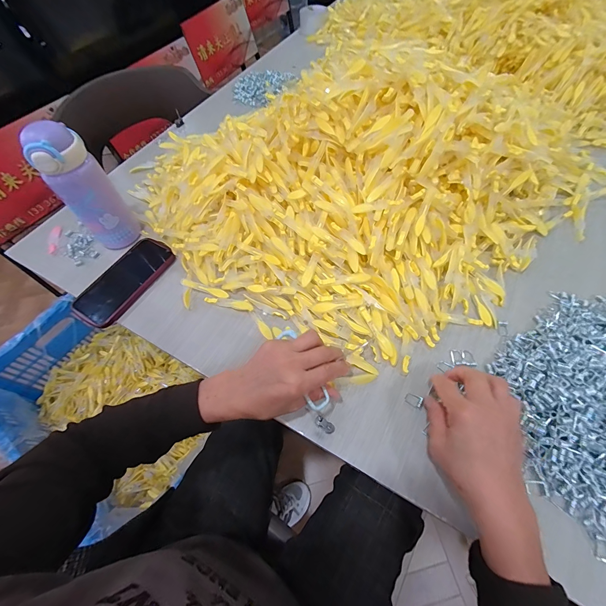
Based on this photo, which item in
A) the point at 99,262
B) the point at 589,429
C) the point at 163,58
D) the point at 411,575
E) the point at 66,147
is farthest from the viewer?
the point at 163,58

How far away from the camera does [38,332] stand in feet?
2.910

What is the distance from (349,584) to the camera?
0.347 m

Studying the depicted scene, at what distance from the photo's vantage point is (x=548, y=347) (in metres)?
0.380

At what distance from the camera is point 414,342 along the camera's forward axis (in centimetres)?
42.7

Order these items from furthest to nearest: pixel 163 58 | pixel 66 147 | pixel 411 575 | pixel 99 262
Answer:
pixel 163 58 → pixel 411 575 → pixel 99 262 → pixel 66 147

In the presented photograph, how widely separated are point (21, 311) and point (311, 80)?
1.646 metres

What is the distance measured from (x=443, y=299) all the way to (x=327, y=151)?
0.969 feet

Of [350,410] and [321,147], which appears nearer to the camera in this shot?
[350,410]

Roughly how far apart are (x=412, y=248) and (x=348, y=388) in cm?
23.5

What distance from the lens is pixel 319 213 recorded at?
483 millimetres

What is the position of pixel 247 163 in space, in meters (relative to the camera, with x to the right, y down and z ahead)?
(-0.093, -0.233, 0.506)

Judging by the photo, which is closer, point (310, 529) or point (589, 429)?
point (589, 429)

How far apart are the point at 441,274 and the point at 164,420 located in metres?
0.430

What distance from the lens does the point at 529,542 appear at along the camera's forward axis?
0.251 m

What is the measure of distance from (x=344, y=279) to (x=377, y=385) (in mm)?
156

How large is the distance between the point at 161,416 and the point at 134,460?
6.9cm

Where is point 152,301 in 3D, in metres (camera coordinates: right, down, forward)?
(-0.241, -0.003, 0.486)

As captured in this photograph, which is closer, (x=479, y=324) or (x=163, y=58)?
(x=479, y=324)

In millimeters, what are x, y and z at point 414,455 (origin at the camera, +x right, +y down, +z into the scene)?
(130, 178, 354)

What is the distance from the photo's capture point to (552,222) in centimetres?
51.4

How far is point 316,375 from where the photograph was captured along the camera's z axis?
1.074ft

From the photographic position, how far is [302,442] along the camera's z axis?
3.332 feet
